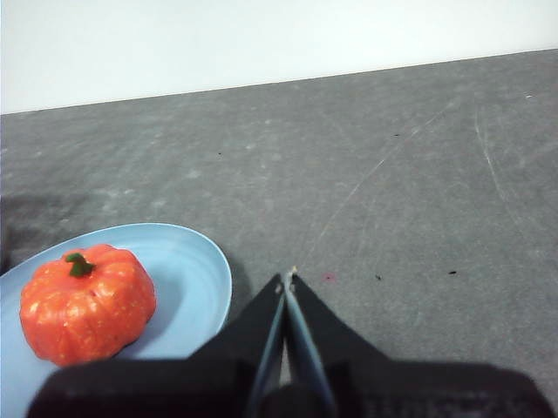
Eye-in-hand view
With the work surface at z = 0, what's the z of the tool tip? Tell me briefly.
I'd estimate 11.8 cm.
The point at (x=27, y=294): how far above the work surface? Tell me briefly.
Its height is 5.7 cm.
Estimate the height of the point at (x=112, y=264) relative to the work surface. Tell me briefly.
It's 5.7 cm up.
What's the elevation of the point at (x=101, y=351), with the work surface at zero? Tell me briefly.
It's 2.6 cm up.
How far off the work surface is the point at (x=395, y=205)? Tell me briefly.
It's 0.0 cm up.
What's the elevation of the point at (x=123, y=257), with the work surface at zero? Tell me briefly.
Its height is 5.5 cm.
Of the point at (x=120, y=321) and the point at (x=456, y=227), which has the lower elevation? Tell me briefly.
The point at (x=456, y=227) is lower.
